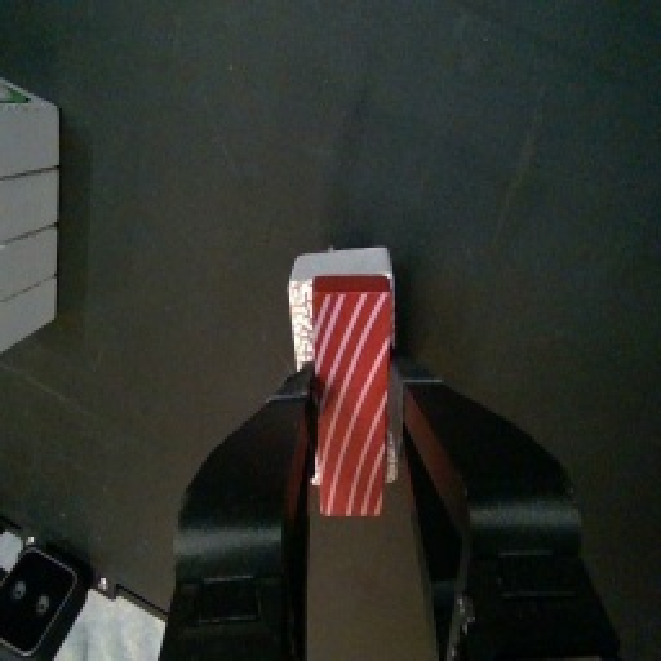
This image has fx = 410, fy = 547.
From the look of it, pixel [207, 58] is 6.7in from the camera.
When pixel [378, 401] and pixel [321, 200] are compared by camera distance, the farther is pixel [321, 200].
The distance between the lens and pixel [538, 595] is 2.6in.
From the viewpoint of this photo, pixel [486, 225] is 6.6in away.
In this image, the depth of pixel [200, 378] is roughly 8.7in.
